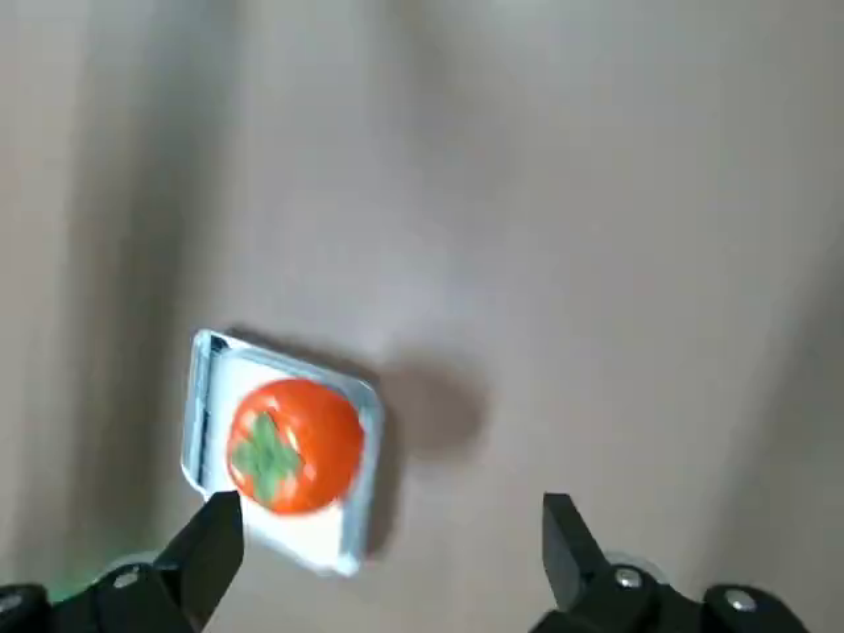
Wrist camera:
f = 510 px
how far left right up down to get on the scale located at x=332, y=533
Options: right 67 millimetres / up 153 millimetres | left 67 millimetres / down 153 millimetres | right 67 millimetres / down 153 millimetres | left 67 millimetres / up 153 millimetres
left 67 millimetres / down 153 millimetres

How far is the scale located at x=332, y=533 in front of your fingers, counting only the gripper's forward direction?
Options: 144 millimetres | 249 millimetres
249 millimetres

My fingers vs the tomato located at x=292, y=445: how far apart, left to right?
Options: left 76 millimetres | right 76 millimetres
left 76 millimetres

How far away along the pointing direction is the tomato located at x=292, y=445 from the gripper fingertips?
Options: 1378 millimetres | 335 millimetres | 165 millimetres | 680 millimetres
165 millimetres

